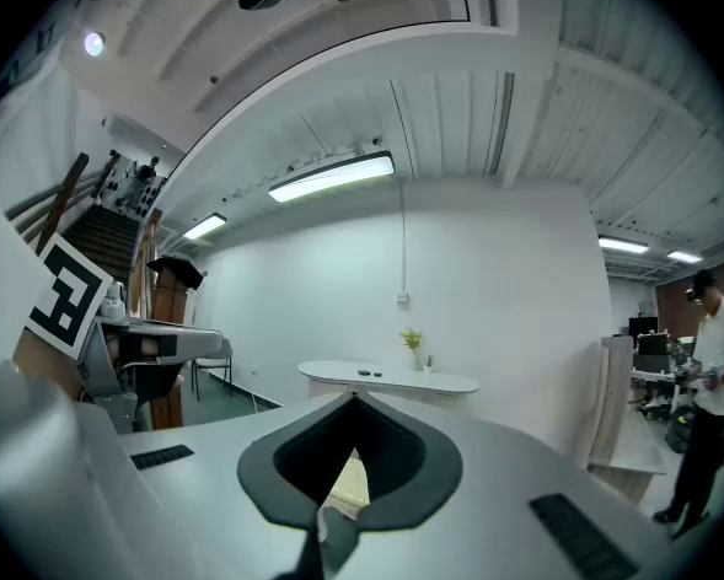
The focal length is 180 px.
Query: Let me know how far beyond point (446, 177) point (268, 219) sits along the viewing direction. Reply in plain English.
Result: It's 0.73 metres farther away.
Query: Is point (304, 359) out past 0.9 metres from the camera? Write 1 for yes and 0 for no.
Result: 1
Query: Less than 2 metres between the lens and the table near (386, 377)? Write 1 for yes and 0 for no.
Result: 1
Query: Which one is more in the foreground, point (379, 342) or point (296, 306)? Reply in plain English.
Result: Point (379, 342) is nearer.
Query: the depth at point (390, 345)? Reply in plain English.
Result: About 1.33 metres.
